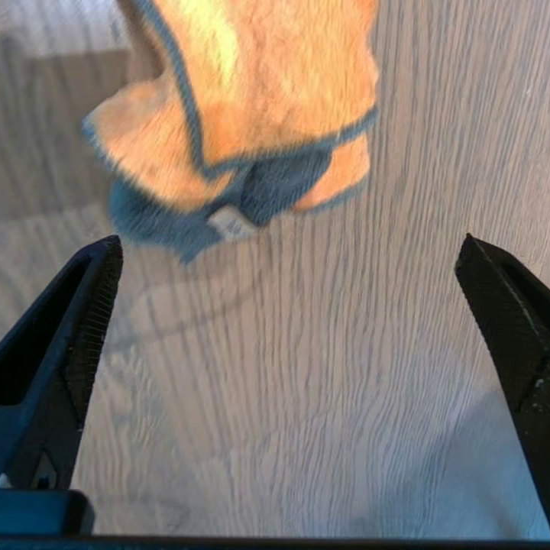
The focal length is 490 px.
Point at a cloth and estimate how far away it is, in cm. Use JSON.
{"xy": [227, 140], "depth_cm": 17.7}
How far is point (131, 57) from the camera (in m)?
0.200
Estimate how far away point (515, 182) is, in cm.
29.9
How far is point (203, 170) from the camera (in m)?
0.183
